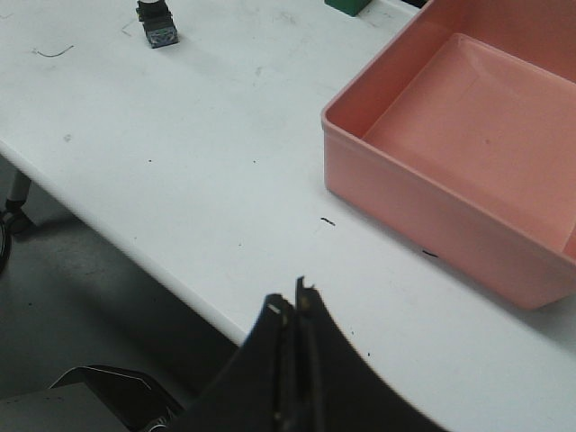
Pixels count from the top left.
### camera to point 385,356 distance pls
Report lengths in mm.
Looks like 360 millimeters.

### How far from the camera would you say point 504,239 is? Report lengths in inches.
About 12.7 inches from the camera.

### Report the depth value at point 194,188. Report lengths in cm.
44.1 centimeters from the camera.

